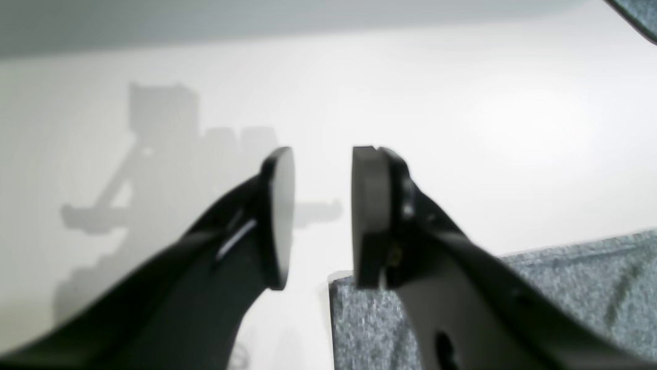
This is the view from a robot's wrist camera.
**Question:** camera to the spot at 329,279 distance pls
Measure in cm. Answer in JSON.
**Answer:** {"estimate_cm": 24.1}

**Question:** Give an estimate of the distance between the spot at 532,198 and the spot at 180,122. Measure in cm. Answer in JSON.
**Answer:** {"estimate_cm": 28.0}

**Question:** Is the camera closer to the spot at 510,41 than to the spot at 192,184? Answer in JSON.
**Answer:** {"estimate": false}

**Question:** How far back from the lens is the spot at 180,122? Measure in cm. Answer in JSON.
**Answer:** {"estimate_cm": 25.3}

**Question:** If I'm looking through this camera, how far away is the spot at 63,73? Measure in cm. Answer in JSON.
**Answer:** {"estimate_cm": 25.1}

